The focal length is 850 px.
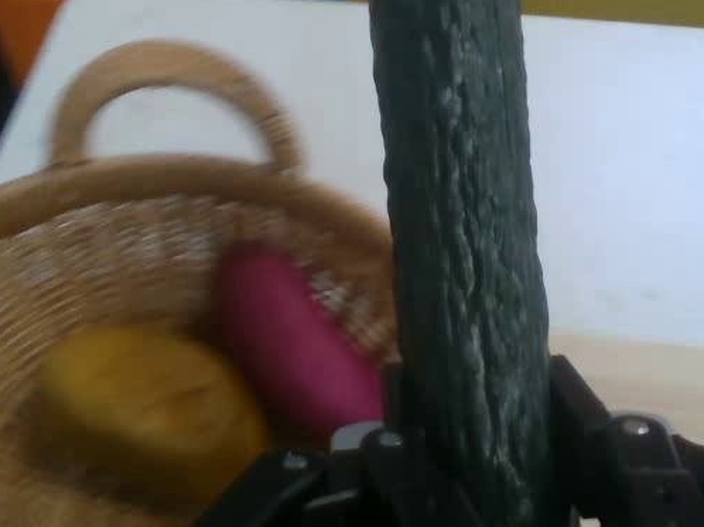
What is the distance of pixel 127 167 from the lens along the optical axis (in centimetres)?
38.4

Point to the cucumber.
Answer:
(458,211)

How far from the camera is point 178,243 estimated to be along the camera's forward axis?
40.1 cm

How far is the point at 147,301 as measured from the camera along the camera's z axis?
403 millimetres

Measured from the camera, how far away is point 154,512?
0.38 metres

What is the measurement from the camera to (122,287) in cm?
39.9

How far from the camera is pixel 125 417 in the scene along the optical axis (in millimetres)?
354

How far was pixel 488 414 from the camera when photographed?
0.15 metres
